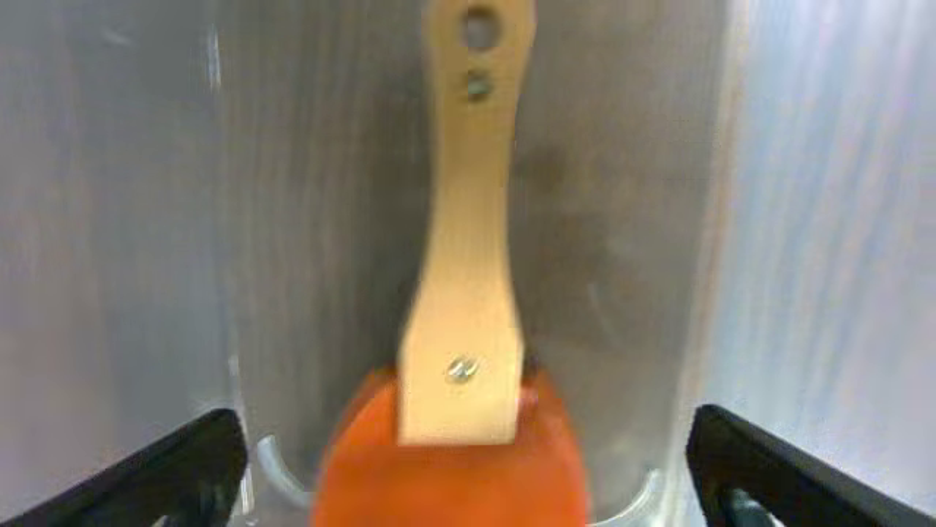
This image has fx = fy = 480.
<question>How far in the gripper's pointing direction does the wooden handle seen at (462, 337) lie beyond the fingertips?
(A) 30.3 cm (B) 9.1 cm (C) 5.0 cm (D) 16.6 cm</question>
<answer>C</answer>
